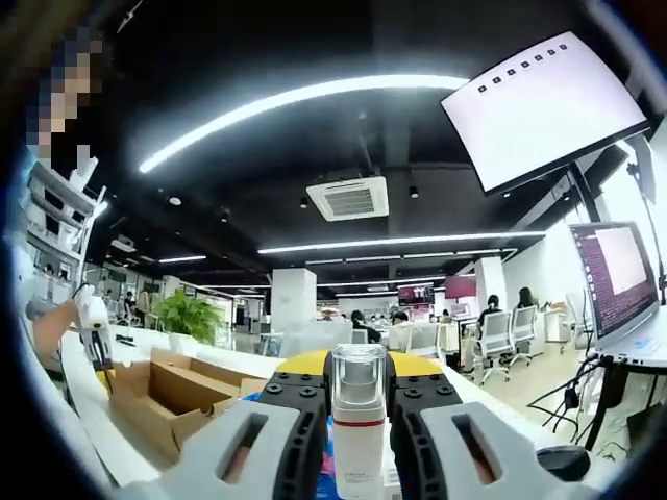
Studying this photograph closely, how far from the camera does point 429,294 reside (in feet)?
11.33

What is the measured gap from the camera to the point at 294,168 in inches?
100.02

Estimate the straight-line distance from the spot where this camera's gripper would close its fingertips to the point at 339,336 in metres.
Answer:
1.21

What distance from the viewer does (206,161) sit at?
7.130 ft

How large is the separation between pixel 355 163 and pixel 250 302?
178.21 inches

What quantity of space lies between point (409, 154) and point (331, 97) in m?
1.18

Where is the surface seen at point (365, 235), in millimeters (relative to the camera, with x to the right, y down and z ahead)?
(256, -352, 4295)

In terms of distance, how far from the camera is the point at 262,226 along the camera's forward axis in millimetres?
3715

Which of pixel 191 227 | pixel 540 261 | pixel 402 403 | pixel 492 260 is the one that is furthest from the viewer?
pixel 492 260

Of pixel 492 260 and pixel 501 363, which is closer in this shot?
pixel 501 363

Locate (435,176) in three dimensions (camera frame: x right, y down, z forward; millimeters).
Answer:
(1154, -1079, 2781)

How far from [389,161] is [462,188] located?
1299 millimetres

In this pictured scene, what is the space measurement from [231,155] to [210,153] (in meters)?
0.31

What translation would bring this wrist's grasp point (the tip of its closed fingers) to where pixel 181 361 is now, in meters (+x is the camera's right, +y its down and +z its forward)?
(-0.484, 0.245, 0.287)

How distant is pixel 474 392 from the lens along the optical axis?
0.45 metres

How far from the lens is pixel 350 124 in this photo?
2.03 metres

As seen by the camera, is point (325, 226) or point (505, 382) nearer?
point (505, 382)

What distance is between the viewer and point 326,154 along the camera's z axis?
2396 mm

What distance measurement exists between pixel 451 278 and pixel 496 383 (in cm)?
188.3

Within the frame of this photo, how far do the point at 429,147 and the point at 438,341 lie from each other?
2395 mm

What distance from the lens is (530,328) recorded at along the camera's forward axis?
2411 mm

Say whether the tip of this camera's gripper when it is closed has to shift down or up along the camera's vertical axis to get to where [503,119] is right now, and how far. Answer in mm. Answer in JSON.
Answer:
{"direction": "up", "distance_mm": 414}

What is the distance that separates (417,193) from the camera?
9.356 feet

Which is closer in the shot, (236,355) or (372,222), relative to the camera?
(236,355)

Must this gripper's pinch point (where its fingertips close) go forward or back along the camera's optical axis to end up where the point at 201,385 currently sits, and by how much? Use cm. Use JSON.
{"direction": "forward", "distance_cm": 15.2}

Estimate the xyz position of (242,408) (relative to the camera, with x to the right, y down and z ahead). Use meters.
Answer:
(-0.037, 0.052, 0.053)

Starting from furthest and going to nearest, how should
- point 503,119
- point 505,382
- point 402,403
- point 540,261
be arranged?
point 540,261 → point 505,382 → point 503,119 → point 402,403
